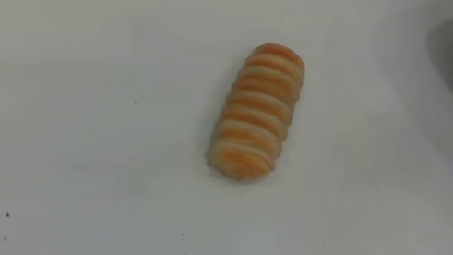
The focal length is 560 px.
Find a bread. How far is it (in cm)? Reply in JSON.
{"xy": [256, 124], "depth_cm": 50.8}
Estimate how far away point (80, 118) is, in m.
0.533
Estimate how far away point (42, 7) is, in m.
0.574
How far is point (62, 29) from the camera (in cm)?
56.8
